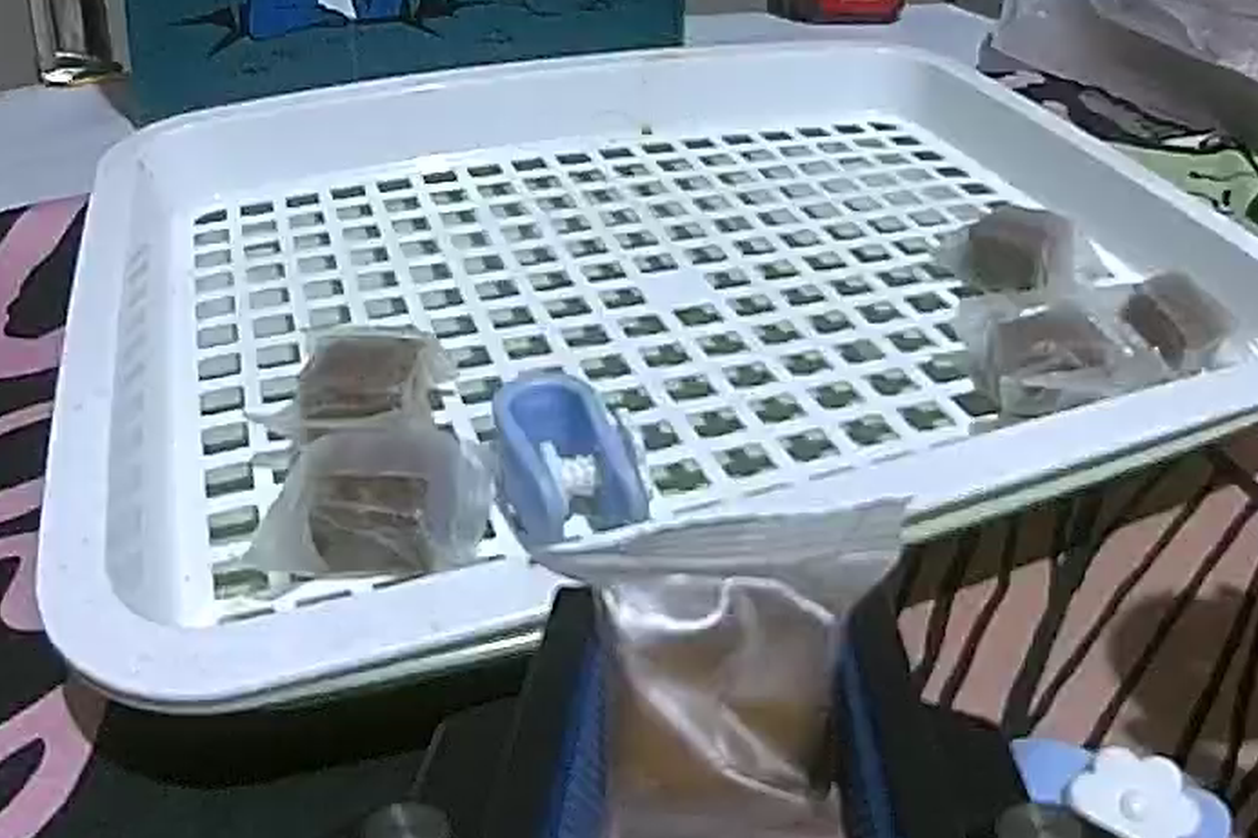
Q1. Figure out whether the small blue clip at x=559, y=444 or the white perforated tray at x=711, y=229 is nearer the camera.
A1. the small blue clip

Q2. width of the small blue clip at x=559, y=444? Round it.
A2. about 3 cm

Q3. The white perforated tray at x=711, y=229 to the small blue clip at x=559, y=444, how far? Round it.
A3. about 14 cm

